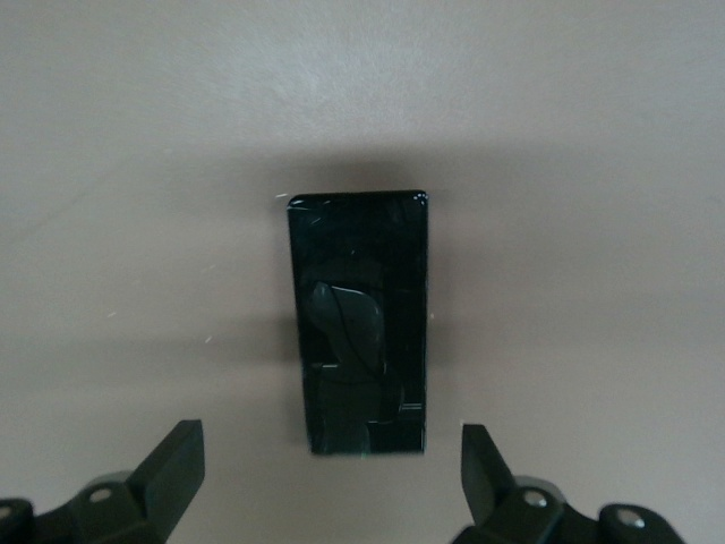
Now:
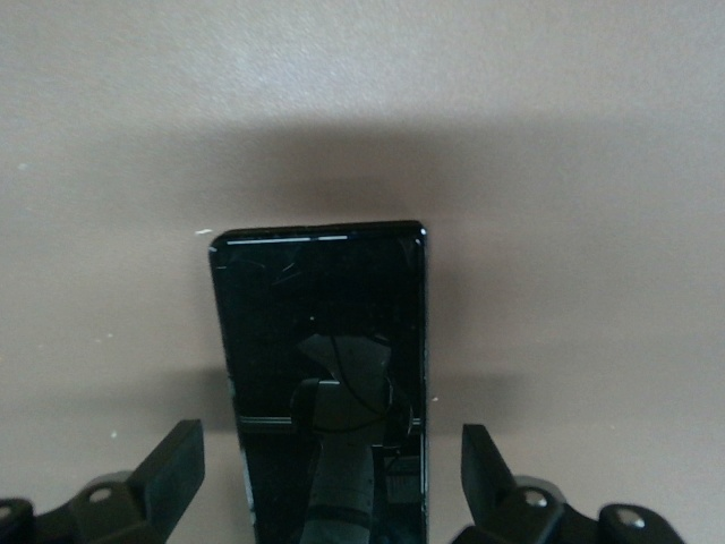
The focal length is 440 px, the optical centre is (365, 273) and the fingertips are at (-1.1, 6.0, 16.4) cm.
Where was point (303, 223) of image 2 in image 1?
[347, 191]
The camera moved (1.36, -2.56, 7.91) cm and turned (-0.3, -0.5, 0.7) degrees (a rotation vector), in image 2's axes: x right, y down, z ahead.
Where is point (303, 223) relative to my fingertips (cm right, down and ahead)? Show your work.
Match in image 1: (347, 191)
Lens distortion: small
With the camera's turn undone = (347, 191) rotated by (0.3, 0.5, -0.7) degrees = (350, 189)
Shift in x = 350 − 303 = 47 px
Pixels from centre = 350 − 365 = -15 px
Depth = (focal length × move right − pixels from centre × move ahead) / shift = (440 × 1.36 − (-15) × 7.91) / 47 = (598.4 − (-118.65)) / 47 = 717.05 / 47 = 15.3 cm
Right of the camera = (x − centre x) × depth / focal length = (303 − 365) × 15.3 / 440 = -2.2 cm
Down from the camera = (y − centre y) × depth / focal length = (223 − 273) × 15.3 / 440 = -1.7 cm
Offset = (right, down, depth) − fingertips = (-2.2, -1.7, 15.3) − (-1.1, 6.0, 16.4) = (-1.1, -7.7, -1.1) cm
Between the fingers? no
